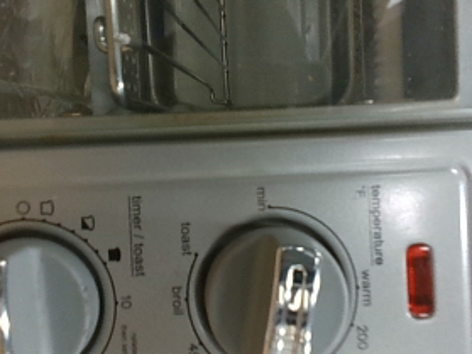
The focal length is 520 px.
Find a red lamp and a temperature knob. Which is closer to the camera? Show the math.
Red lamp: at (417, 288), depth ≈ 13.5 cm
Temperature knob: at (286, 298), depth ≈ 10.9 cm
Depths: 10.9 < 13.5
Answer: temperature knob
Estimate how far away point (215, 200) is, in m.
0.130
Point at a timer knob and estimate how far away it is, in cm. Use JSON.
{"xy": [19, 307], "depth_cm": 11.6}
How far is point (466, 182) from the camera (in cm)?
13.8
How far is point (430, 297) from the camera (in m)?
0.136
